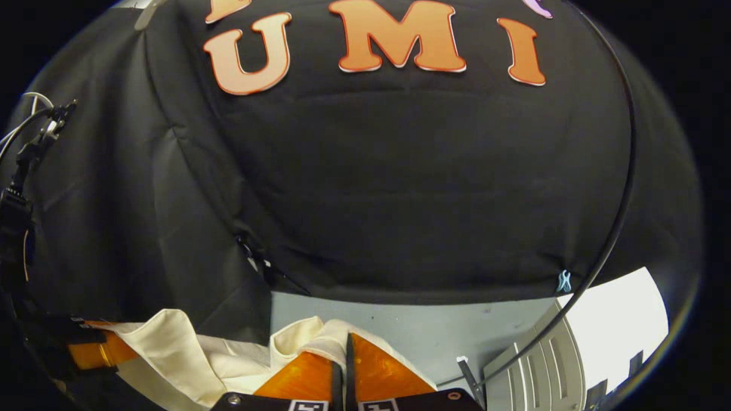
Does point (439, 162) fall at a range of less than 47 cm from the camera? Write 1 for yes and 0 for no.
0

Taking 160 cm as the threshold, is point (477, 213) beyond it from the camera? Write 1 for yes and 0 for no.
0

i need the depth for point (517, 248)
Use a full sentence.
From where the picture was taken, point (517, 248) is about 92.8 cm away.

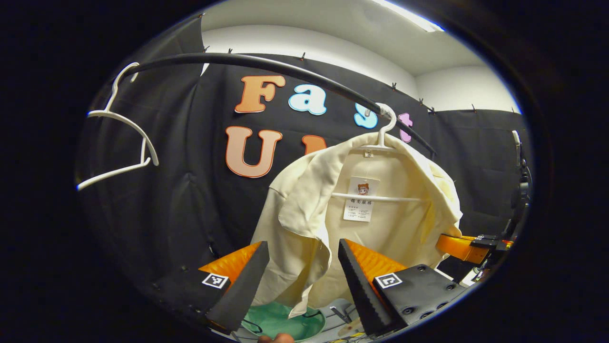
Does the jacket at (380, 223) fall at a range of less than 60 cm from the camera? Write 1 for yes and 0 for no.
1

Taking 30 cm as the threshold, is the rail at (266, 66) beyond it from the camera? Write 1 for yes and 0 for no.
0

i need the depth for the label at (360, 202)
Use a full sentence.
From where the picture was taken, the label at (360, 202) is about 27.4 cm away.

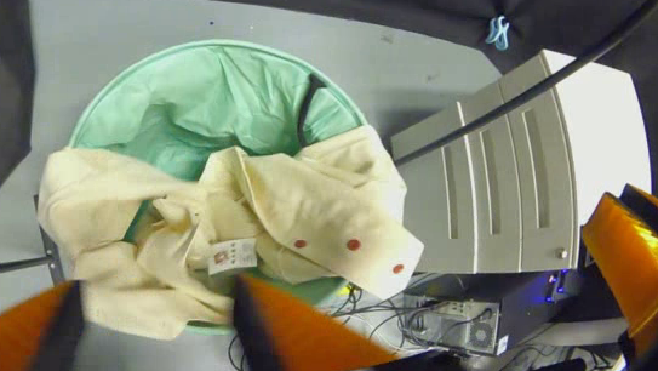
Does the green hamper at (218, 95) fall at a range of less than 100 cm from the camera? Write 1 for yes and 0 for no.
1

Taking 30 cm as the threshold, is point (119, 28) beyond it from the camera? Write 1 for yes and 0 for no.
1

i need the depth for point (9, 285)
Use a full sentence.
From where the picture was taken, point (9, 285) is about 69.0 cm away.

